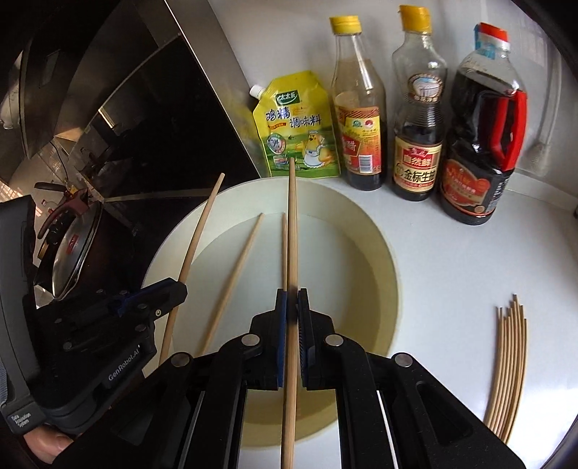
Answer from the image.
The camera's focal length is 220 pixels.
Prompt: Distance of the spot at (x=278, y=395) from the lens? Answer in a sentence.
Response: That's 180 millimetres.

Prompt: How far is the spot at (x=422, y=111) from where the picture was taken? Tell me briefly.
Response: Around 172 millimetres.

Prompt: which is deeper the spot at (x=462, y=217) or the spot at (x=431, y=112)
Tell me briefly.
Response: The spot at (x=462, y=217), I'd say.

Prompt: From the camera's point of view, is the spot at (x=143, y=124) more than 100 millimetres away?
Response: Yes.

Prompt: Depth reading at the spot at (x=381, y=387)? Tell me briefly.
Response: Depth: 64 millimetres.

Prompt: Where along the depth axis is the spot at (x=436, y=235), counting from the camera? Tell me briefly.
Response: Maybe 244 millimetres.

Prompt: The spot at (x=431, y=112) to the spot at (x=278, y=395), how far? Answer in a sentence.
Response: That's roughly 329 millimetres.

